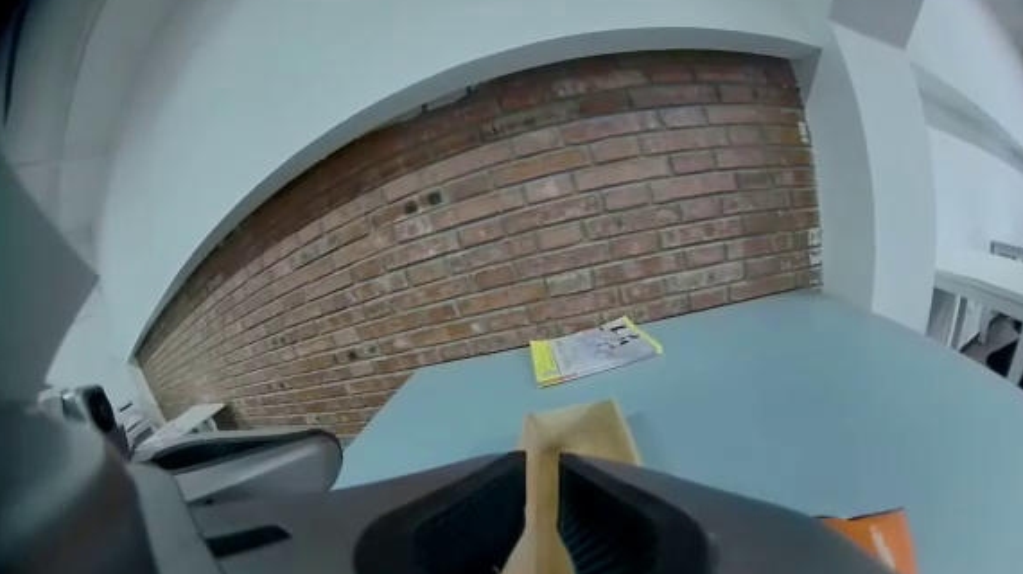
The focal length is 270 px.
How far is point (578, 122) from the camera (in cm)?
54.8
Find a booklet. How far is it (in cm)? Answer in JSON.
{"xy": [600, 348], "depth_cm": 58.4}
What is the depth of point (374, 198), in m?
0.620
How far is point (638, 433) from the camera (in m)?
0.351
